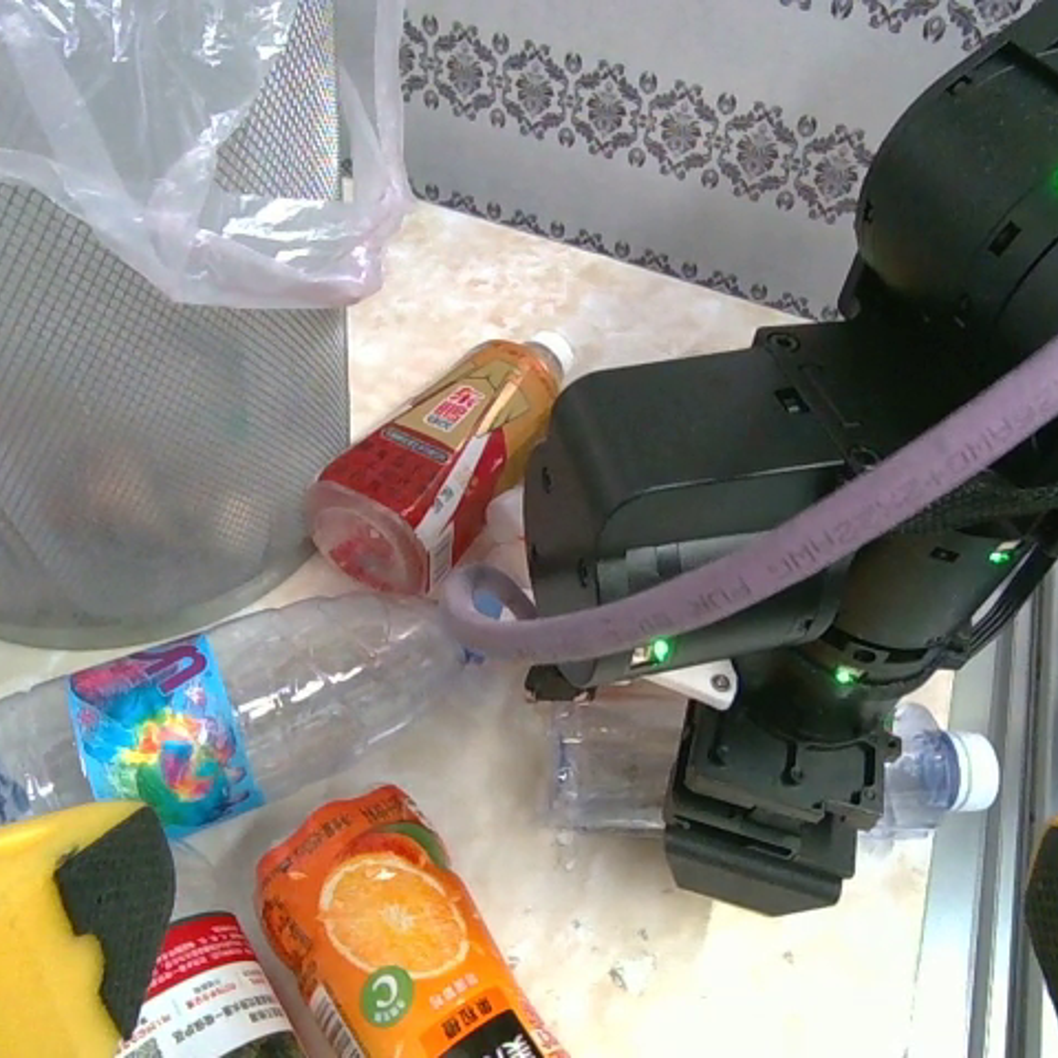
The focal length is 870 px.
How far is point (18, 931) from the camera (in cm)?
7.1
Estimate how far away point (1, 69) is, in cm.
18.8
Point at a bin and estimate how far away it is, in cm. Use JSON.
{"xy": [80, 417], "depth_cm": 28.9}
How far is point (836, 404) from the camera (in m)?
0.18
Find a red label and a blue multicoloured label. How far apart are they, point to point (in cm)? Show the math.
Red label: pixel (430, 452), depth ≈ 39.7 cm
Blue multicoloured label: pixel (190, 717), depth ≈ 29.5 cm
Gap in the image plane ≈ 11.8 cm
Depth gap = 39.7 - 29.5 = 10.2 cm
Distance = sqrt(gap in the image plane^2 + depth gap^2) = sqrt(11.8^2 + 10.2^2) = 15.6 cm
